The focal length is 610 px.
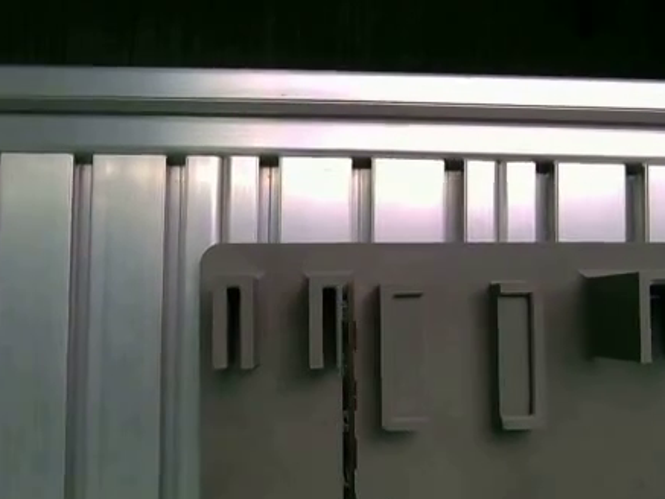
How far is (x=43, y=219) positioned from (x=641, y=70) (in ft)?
3.876

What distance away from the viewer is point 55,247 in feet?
0.813

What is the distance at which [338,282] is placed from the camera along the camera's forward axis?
0.227 metres

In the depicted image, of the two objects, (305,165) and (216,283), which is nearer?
(216,283)

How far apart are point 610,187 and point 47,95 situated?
0.795 ft

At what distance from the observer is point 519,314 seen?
24.1 centimetres

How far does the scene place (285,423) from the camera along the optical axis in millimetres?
241

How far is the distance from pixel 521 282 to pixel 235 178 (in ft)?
0.409

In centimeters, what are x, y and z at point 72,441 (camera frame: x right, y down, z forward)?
(-10.8, 8.0, 24.1)

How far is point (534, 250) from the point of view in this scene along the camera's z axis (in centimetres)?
25.4

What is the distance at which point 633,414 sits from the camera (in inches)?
9.80

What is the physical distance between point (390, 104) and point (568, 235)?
0.309 feet

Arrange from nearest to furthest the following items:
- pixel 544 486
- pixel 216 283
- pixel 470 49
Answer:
pixel 216 283 < pixel 544 486 < pixel 470 49

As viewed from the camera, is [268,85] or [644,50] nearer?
[268,85]

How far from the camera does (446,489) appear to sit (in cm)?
24.2

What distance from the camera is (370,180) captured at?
0.261 meters

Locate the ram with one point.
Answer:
(350, 402)

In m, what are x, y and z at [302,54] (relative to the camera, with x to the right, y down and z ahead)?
(-0.054, -0.343, 1.083)
